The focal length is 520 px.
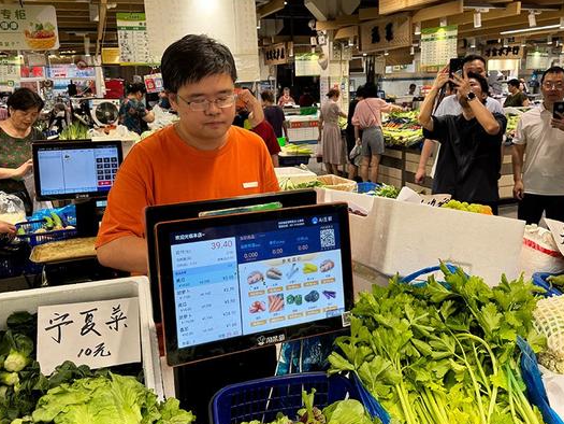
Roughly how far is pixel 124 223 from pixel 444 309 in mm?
1065

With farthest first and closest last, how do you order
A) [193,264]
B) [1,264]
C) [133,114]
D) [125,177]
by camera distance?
[133,114] → [1,264] → [125,177] → [193,264]

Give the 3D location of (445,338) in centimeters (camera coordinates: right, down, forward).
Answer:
(42, 33, 135)

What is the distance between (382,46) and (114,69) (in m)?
22.6

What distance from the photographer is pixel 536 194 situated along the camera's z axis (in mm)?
4618

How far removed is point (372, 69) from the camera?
620 inches

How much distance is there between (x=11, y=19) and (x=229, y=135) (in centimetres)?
768

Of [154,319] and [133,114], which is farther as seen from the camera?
[133,114]

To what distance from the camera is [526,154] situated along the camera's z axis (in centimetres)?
470

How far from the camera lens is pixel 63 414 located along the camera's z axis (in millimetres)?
1010

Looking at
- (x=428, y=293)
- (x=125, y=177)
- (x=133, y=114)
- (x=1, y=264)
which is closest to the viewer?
(x=428, y=293)

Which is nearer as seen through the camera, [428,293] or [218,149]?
[428,293]

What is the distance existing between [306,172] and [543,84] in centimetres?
218

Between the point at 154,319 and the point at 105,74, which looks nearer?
the point at 154,319

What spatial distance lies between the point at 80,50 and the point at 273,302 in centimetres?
2354

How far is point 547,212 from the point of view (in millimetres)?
4731

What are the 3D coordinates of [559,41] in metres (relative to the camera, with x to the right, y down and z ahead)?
(10.98, -6.74, 20.01)

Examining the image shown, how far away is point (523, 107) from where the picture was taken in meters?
12.2

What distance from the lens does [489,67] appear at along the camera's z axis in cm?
2359

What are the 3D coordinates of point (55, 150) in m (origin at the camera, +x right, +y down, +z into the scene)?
(-1.58, -0.43, 3.65)

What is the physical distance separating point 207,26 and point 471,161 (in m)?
3.10

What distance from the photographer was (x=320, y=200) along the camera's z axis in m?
2.66

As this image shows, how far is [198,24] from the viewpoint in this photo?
544cm
